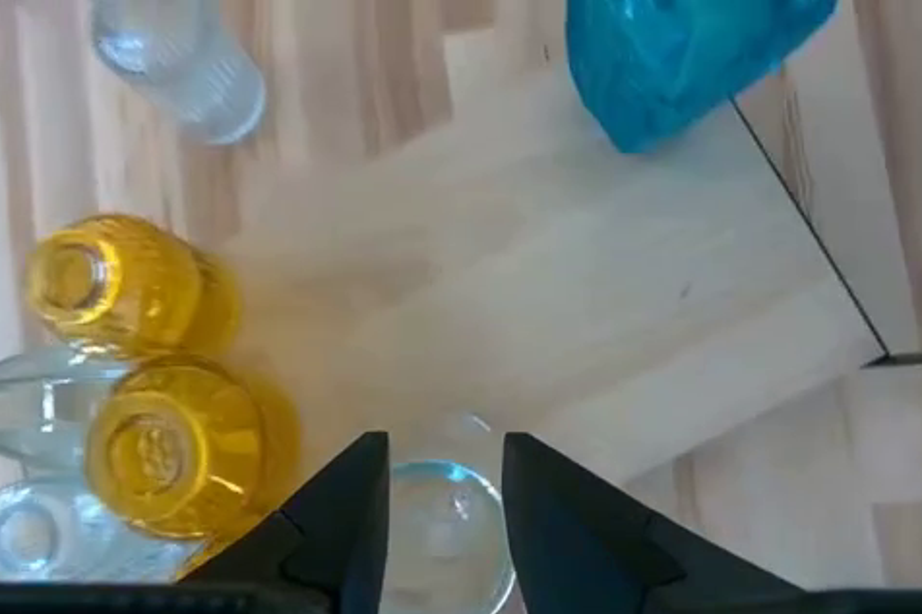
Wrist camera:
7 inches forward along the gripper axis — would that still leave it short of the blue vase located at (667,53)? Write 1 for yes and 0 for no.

0

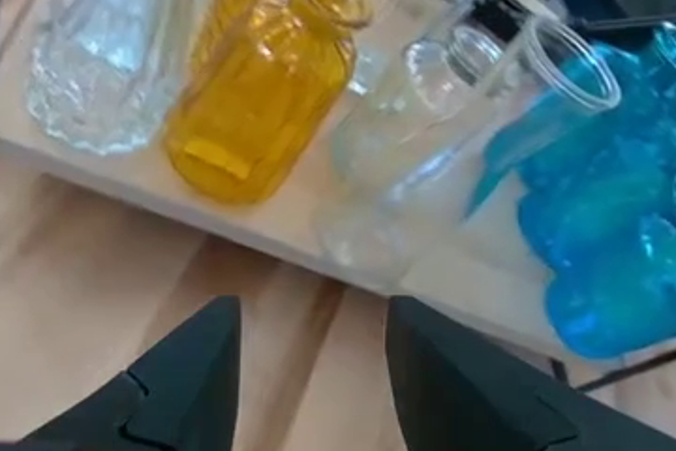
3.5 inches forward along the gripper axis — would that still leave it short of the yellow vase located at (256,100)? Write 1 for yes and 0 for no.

1

